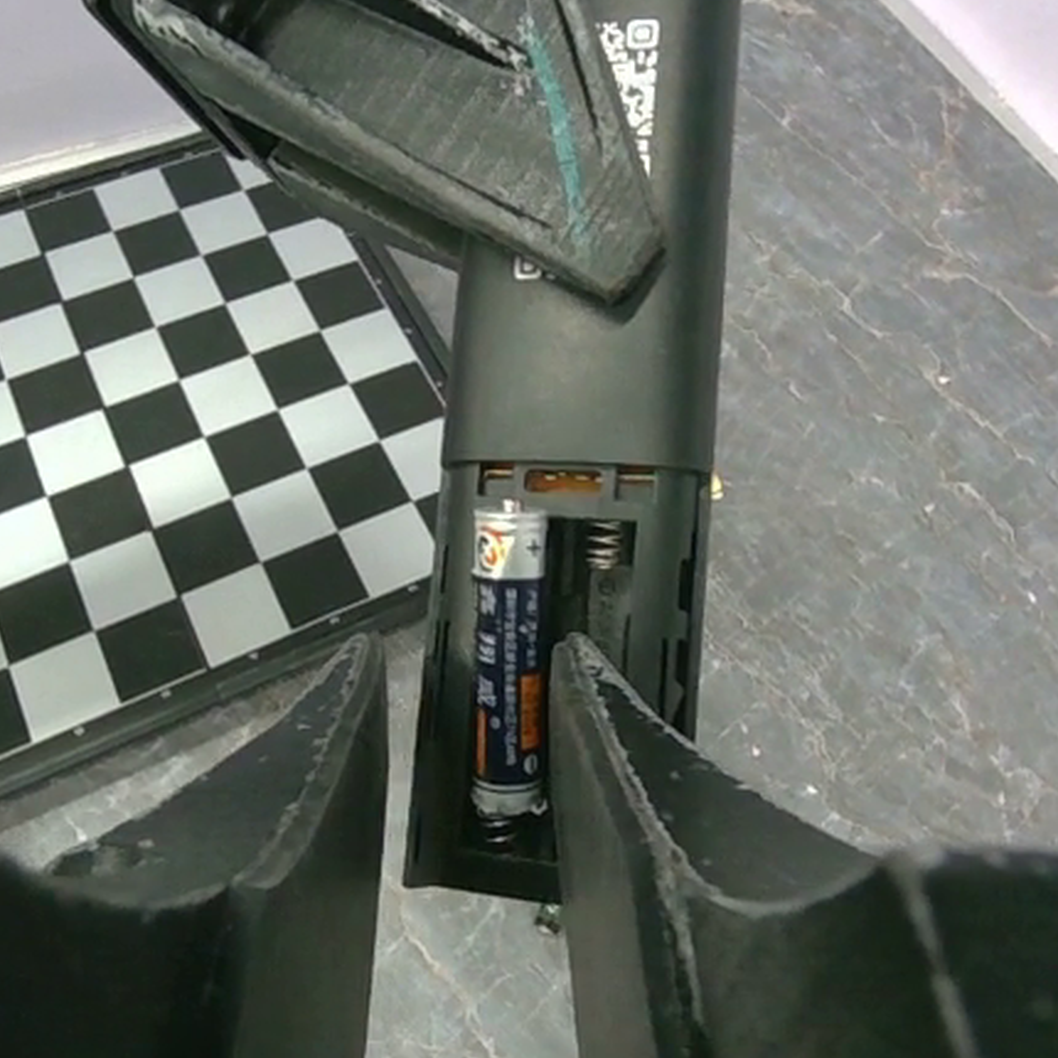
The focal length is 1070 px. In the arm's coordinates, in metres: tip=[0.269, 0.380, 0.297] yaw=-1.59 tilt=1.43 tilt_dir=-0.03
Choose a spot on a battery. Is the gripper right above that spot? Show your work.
Battery: at (505, 525)
Spot straight below the gripper: (470, 654)
Offset right in the image: about 0.004 m
Offset up in the image: about 0.013 m
Image right, in the arm's axes = (cos(yaw), sin(yaw)) = (cos(-1.59), sin(-1.59)) = (-0.019, -1.000)
Image up, in the arm's axes = (-sin(yaw), cos(yaw)) = (1.000, -0.019)
Move = offset right * image right + offset up * image up = 0.004 * (-0.019, -1.000) + 0.013 * (1.000, -0.019) = (0.013, -0.004) m
New position = tip + move = (0.269, 0.380) + (0.013, -0.004) = (0.282, 0.376) m
Length of the move = sqrt(0.013^2 + (-0.004)^2) = 0.014 m
Lined up (within 0.02 m)? 0.014 < 0.02, so yes
